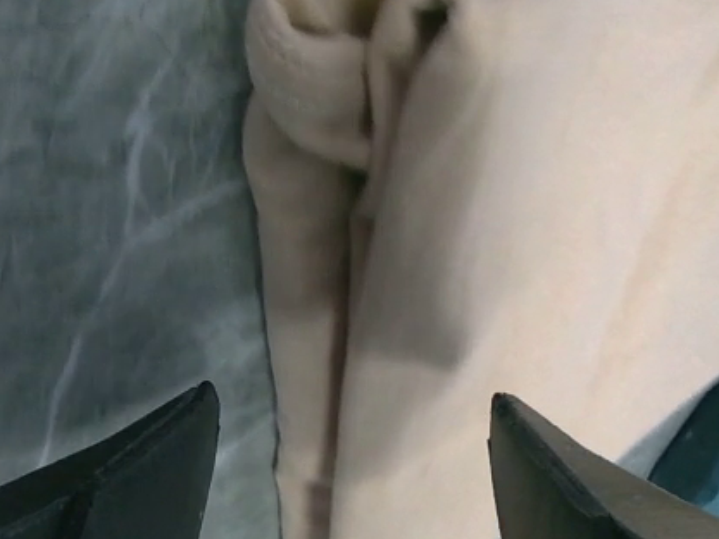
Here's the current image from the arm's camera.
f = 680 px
camera-to-surface at (590,260) distance (mm) = 179
3D dist the surface at (450,21) to the surface at (300,453) (mm) = 122
further back: the surface at (38,231) or the surface at (342,383) = surface at (342,383)
less depth (the surface at (300,453) vs the surface at (412,6)) = surface at (412,6)
d(the surface at (38,231), the surface at (590,260)) (mm) = 132
